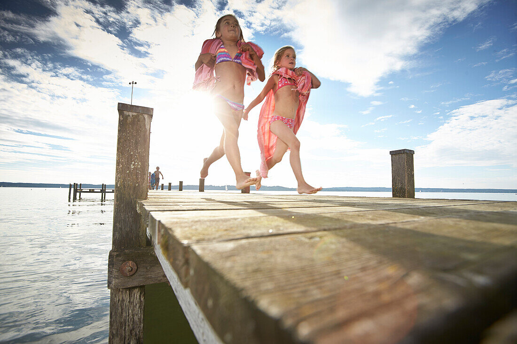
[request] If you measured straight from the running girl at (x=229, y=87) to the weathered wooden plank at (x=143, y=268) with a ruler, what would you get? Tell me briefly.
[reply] It's about 124 cm.
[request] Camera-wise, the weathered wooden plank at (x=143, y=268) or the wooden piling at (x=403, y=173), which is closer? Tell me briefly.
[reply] The weathered wooden plank is the nearer one.
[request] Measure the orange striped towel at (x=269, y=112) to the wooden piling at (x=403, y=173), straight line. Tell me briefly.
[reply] It comes to 114 cm.
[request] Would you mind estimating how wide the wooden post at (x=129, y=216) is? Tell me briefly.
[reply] That'd be about 14 cm.
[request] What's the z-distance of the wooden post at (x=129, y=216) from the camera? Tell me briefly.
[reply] Close to 138 cm.
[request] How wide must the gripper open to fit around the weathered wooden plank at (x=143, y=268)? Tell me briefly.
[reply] Roughly 17 cm.
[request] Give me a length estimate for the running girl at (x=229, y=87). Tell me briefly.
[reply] About 120 cm, I think.
